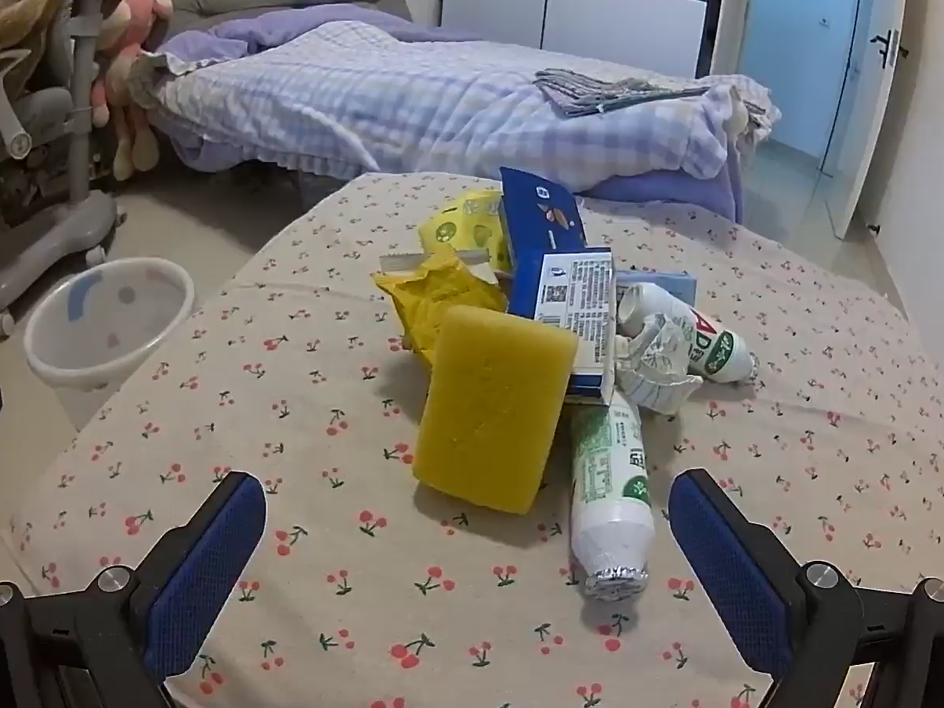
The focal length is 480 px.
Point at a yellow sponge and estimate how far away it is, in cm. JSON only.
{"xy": [499, 371], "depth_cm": 21.1}
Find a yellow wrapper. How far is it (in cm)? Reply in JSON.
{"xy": [443, 283], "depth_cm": 28.5}
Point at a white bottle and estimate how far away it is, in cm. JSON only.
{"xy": [613, 523], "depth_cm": 18.7}
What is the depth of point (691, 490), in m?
0.10
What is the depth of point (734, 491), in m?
0.24
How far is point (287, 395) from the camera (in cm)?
27.8
